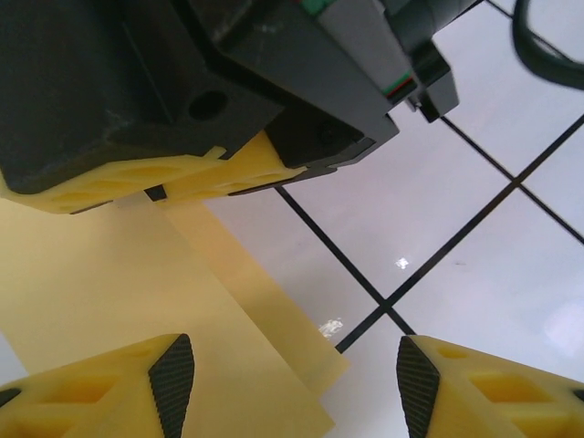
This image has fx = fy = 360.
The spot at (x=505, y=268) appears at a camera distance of 6.7 in.
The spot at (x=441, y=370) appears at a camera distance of 2.8 in.
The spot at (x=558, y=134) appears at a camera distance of 7.9 in.
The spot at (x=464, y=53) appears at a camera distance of 8.7 in.
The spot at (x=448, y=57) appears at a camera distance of 8.6 in.
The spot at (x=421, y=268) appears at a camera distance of 6.6 in.
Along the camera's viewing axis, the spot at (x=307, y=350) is 5.9 in out.
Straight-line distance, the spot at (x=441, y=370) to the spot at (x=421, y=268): 4.0 in.
